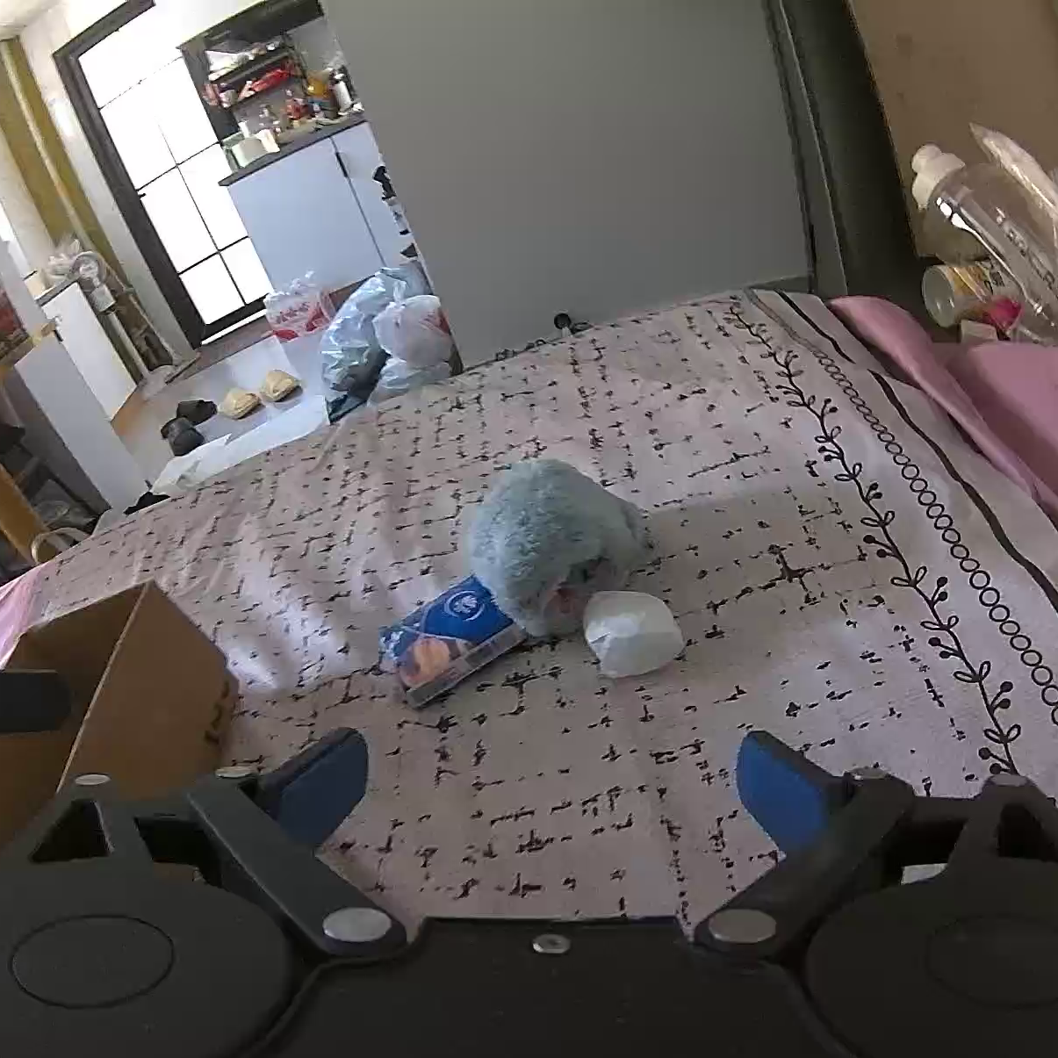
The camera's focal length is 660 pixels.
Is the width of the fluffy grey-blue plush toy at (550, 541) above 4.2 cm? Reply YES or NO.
YES.
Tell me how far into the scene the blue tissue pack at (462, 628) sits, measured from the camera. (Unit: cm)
35.3 cm.
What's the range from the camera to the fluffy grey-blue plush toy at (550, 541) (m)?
0.316 m.
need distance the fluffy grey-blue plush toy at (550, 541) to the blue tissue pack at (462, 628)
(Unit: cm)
7.5 cm.
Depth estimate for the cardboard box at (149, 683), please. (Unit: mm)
308 mm.
